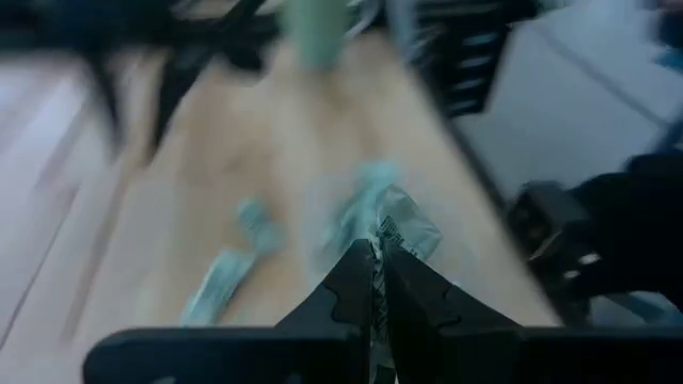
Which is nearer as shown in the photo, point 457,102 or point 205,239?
point 205,239

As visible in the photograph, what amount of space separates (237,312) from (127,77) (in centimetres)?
37.9

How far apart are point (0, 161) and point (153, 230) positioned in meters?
0.20

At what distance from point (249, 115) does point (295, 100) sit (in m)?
0.06

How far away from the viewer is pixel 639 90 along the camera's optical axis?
195.2 centimetres

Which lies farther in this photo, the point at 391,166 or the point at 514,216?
the point at 391,166

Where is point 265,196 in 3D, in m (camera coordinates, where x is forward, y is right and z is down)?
(0.307, -0.070, 0.001)

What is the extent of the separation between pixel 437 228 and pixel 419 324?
8.89 inches

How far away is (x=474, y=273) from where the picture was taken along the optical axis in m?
0.26

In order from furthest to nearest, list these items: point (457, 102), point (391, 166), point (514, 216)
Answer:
1. point (457, 102)
2. point (391, 166)
3. point (514, 216)

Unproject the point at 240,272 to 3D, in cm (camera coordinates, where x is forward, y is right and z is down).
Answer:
(24.9, -7.5, 5.6)

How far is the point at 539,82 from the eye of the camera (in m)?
2.03

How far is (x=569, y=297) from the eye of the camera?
0.24 m

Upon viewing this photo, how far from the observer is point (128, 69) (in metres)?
0.46

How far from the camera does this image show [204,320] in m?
0.22

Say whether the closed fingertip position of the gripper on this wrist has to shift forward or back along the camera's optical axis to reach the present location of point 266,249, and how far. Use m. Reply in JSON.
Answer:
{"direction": "forward", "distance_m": 0.155}

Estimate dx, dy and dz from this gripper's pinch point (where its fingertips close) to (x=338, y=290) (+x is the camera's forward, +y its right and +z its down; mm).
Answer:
(-38, -11, 1)

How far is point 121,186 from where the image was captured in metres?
0.32

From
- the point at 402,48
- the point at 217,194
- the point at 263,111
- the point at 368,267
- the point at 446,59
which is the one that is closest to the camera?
the point at 368,267

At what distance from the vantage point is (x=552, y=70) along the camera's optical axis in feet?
6.98

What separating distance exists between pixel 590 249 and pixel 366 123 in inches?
9.40

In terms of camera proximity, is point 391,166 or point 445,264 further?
point 391,166

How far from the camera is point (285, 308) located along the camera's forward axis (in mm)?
237

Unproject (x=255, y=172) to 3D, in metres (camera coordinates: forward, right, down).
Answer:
(0.329, -0.084, -0.022)

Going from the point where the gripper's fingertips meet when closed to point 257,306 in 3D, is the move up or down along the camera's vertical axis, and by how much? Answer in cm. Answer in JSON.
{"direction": "down", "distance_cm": 5.8}

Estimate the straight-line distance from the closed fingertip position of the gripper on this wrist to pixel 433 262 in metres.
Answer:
0.17

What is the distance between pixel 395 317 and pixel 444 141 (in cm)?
30.4
